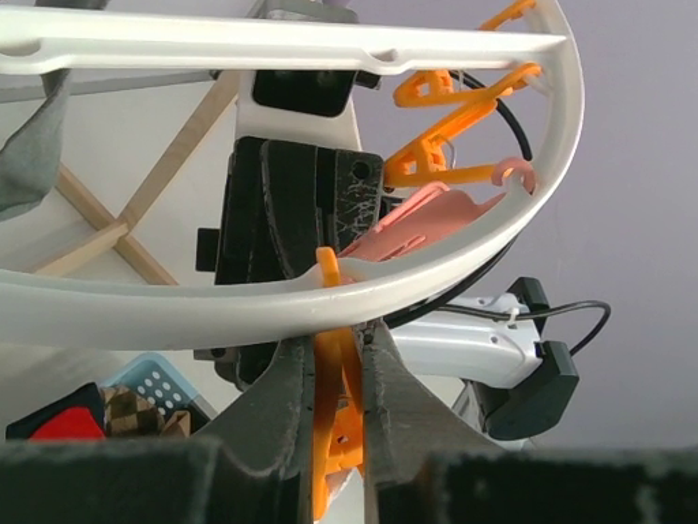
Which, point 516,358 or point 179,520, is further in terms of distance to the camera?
point 516,358

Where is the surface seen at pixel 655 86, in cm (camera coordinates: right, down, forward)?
(41.1, -23.6, 78.2)

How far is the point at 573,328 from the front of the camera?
945 mm

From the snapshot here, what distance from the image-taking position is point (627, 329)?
0.915 m

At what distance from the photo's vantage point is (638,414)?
96.1cm

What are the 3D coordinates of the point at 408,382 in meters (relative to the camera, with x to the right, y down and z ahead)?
(0.010, 0.021, 0.100)

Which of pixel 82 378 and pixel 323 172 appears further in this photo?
pixel 82 378

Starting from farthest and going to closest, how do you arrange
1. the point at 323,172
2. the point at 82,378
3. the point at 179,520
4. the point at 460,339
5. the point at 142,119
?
the point at 142,119
the point at 82,378
the point at 460,339
the point at 323,172
the point at 179,520

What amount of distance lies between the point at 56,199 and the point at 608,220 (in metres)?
0.756

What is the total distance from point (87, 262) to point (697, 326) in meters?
0.853

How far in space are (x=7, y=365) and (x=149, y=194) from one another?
0.733 ft

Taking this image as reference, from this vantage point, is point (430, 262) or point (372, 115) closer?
point (430, 262)

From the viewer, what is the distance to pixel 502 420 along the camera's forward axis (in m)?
0.472

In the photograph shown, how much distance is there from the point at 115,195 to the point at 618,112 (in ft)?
2.276

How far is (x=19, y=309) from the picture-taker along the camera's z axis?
0.354 ft

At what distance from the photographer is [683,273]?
2.796 feet

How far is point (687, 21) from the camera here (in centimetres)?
74.0

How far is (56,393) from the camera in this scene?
568 mm

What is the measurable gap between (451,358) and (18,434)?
1.053ft

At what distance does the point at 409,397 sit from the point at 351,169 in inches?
6.08

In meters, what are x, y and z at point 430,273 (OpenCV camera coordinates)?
(0.020, 0.003, 0.146)

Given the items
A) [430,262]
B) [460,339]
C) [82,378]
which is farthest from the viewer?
[82,378]

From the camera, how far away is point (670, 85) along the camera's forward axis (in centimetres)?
77.5
